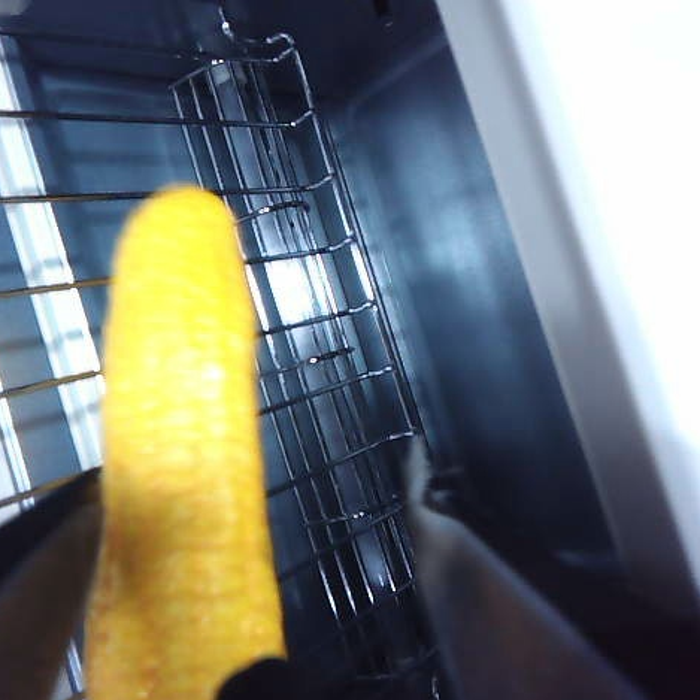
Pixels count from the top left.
Where does the corn near (184, 603) sit, left or right, with respect to the gripper?
Answer: left
